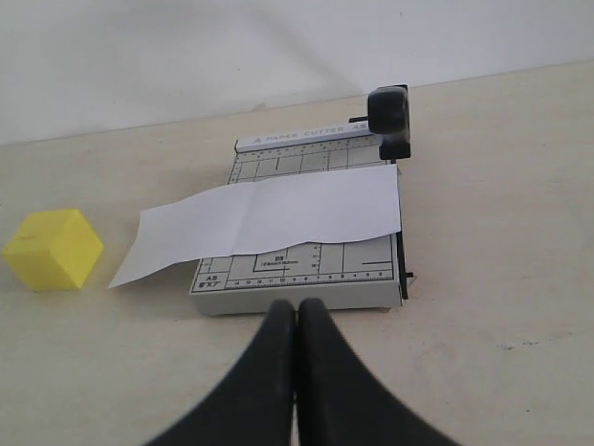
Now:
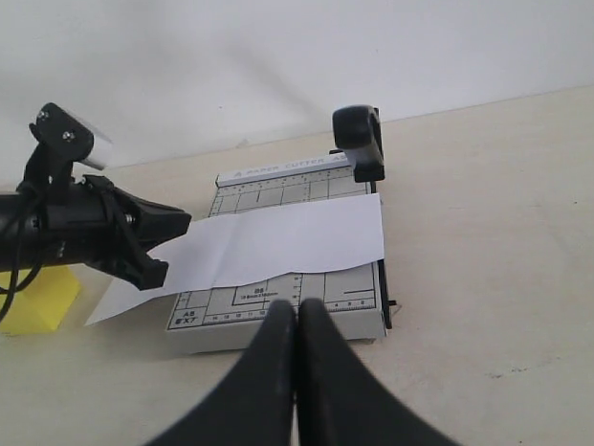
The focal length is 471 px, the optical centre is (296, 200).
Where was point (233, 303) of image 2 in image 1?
[254, 270]
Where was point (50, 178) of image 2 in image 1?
moved
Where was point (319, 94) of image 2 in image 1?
[340, 58]
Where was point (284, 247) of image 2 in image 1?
[303, 216]
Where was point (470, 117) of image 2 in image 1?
[493, 86]
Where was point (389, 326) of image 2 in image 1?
[405, 297]
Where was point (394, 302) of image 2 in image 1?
[411, 274]
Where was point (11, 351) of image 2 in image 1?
[40, 307]
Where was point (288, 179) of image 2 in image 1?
[307, 147]
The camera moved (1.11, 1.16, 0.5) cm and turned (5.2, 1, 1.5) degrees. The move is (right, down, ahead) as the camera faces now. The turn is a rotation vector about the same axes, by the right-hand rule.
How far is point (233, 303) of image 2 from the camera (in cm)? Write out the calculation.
Same point in image 1: (254, 270)
Lens distortion: small
Corrected for the turn = (254, 270) rotated by (-5.2, -1, -1.5) degrees = (247, 316)
Parallax in x = 247 − 233 = 14 px
Pixels from centre = 247 − 296 = -49 px
Depth = (focal length × move right − pixels from centre × move ahead) / parallax = (471 × 1.11 − (-49) × 0.5) / 14 = (522.81 − (-24.5)) / 14 = 547.31 / 14 = 39.1 cm
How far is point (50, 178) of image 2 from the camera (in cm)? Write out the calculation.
Same point in image 1: it moved, so can't triangulate
Depth by eye ≈ 34.4 cm
